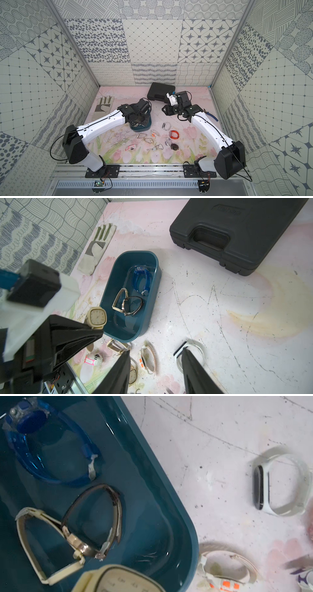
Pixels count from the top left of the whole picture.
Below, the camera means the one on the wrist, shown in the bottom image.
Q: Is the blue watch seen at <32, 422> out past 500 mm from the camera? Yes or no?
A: no
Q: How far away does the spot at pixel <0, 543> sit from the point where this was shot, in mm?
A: roughly 195 mm
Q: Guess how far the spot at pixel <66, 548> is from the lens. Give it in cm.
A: roughly 22.7 cm
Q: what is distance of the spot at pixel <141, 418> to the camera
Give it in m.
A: roughly 0.236 m
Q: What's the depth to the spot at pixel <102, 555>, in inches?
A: roughly 8.0 in
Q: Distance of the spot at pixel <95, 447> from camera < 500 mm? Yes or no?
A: yes
